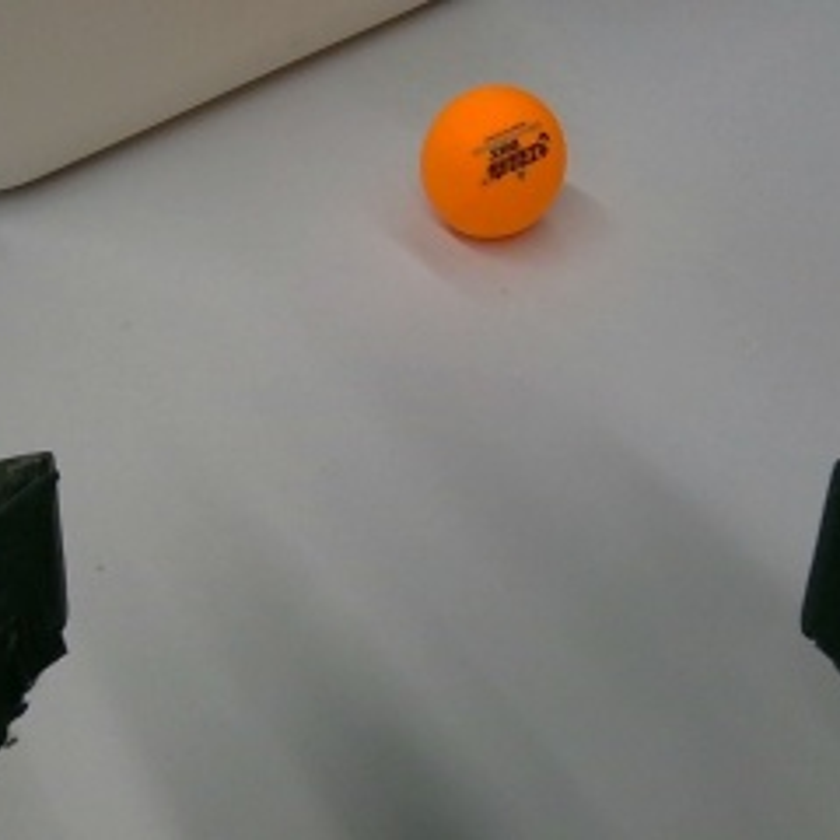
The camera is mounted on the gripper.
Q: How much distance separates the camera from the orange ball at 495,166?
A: It's roughly 19.5 cm from the lens.
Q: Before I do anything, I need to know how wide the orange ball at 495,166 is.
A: I'd estimate 3.8 cm.
